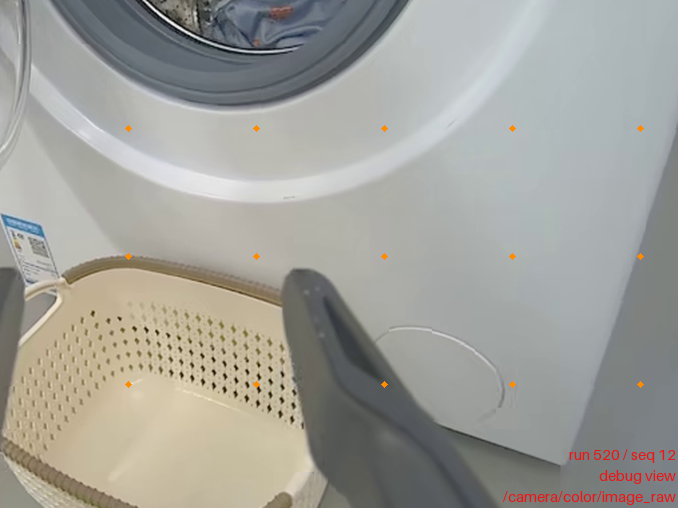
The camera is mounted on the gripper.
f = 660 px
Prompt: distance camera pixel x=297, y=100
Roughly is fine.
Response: about 448 millimeters

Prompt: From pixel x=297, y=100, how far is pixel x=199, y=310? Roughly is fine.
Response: about 210 millimeters

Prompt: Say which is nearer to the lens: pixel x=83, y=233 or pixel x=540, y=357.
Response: pixel x=540, y=357

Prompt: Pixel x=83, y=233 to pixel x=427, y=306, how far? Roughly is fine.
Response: about 310 millimeters

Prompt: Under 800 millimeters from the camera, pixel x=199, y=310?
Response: yep

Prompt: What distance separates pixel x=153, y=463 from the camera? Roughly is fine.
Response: about 558 millimeters

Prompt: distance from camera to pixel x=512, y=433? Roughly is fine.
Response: about 541 millimeters

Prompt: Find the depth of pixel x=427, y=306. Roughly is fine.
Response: about 495 millimeters

